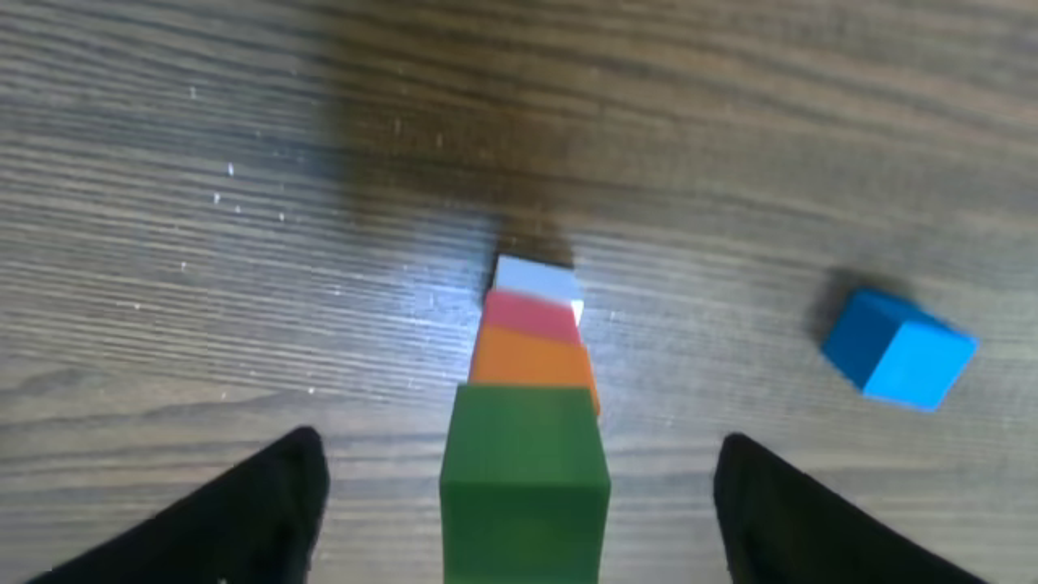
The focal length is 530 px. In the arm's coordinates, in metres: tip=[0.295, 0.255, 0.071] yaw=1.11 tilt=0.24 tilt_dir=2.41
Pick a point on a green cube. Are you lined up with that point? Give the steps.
Green cube: pixel (524, 484)
Going straight down, the gripper lands at: (521, 454)
Offset right in the image ≈ 0.001 m
Offset up in the image ≈ 0.006 m, after correcting for the viewing angle (in raw pixels, the point is below the landing spot)
Image right, in the arm's axes = (cos(yaw), sin(yaw)) = (cos(1.11), sin(1.11)) = (0.445, 0.896)
Image up, in the arm's axes = (-sin(yaw), cos(yaw)) = (-0.896, 0.445)
Move = offset right × image right + offset up × image up = 0.001 × (0.445, 0.896) + 0.006 × (-0.896, 0.445) = (-0.005, 0.004) m
Goal = tip + move = (0.295, 0.255) + (-0.005, 0.004) = (0.290, 0.259) m
Distance to move = √((-0.005)² + 0.004²) = 0.006 m
Lined up (within 0.02 m)? 0.006 < 0.02, so yes
